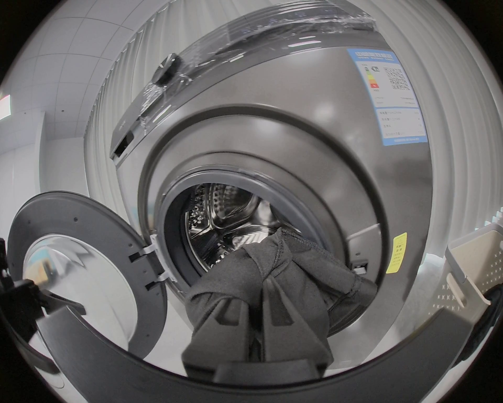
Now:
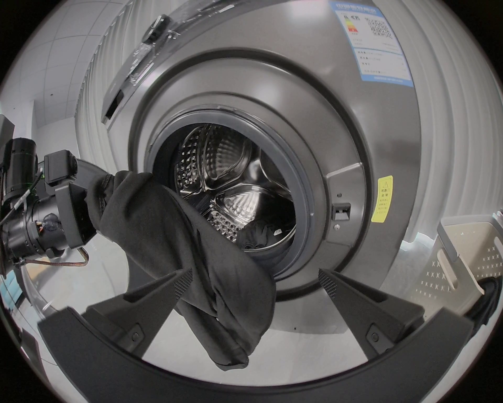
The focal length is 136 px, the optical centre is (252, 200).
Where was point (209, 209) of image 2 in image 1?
[217, 248]
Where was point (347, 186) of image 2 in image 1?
[365, 245]
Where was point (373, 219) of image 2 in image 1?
[388, 271]
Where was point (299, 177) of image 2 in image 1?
[319, 241]
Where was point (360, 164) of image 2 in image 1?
[378, 225]
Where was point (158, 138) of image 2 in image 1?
[172, 191]
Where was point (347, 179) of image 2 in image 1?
[365, 239]
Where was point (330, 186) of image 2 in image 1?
[350, 246]
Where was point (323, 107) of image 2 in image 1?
[344, 173]
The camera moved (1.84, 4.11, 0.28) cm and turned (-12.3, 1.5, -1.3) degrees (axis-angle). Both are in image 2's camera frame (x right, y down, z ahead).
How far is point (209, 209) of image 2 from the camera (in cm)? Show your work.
Match in image 1: (217, 248)
Lens distortion: small
Corrected for the turn = (217, 248) rotated by (12.3, -1.5, 1.3) degrees = (214, 216)
Shift in y = 216 - 209 = 7 px, too small to triangulate
Depth by eye: about 56.1 cm
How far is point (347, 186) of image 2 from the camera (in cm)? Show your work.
Match in image 1: (365, 245)
Lens distortion: too large to triangulate
Depth by eye: about 12.9 cm
